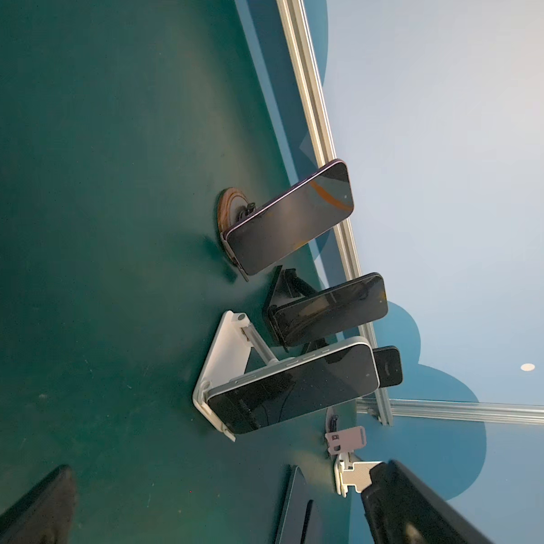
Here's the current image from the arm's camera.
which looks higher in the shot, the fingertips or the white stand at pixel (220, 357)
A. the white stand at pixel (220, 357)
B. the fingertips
A
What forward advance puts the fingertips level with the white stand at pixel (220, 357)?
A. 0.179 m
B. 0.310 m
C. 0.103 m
A
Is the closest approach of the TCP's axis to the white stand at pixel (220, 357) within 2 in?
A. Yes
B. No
B
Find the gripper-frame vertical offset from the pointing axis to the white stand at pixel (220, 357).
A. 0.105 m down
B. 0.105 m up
A
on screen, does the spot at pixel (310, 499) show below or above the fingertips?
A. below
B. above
A
